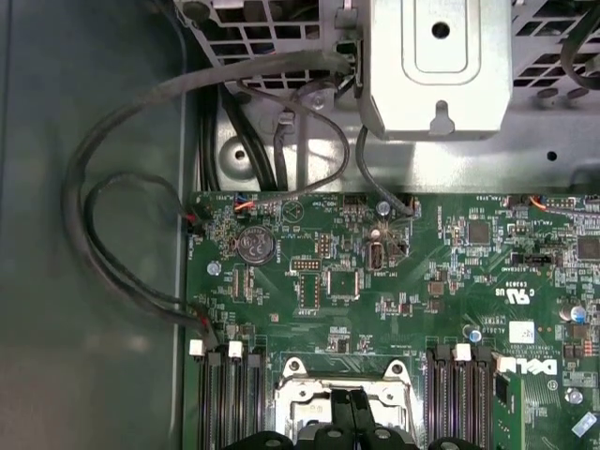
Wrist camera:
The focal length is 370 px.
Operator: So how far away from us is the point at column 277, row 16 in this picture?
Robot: around 5.9in
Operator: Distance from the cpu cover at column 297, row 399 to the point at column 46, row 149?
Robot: around 6.4in
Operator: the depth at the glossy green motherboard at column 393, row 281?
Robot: around 8.0in
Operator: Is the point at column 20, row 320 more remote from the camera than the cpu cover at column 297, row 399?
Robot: nope
